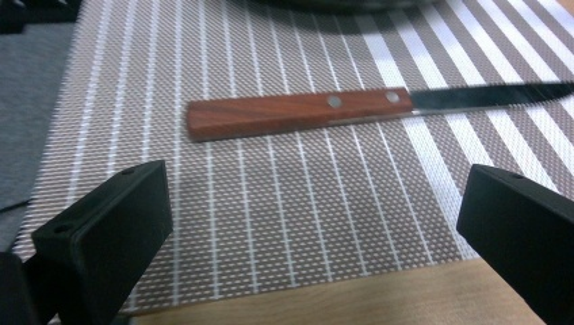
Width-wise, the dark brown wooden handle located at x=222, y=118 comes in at 1.5 centimetres.
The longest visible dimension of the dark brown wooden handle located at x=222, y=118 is 10.2 centimetres.
